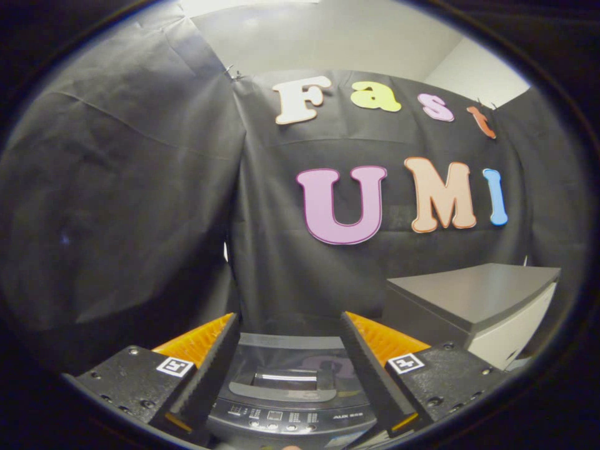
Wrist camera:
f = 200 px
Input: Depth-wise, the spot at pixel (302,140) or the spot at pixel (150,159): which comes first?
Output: spot at pixel (150,159)
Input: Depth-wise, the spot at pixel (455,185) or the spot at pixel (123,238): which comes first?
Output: spot at pixel (123,238)
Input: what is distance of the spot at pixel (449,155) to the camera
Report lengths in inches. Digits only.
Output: 21.5
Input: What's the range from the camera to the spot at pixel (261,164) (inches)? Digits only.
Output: 22.1
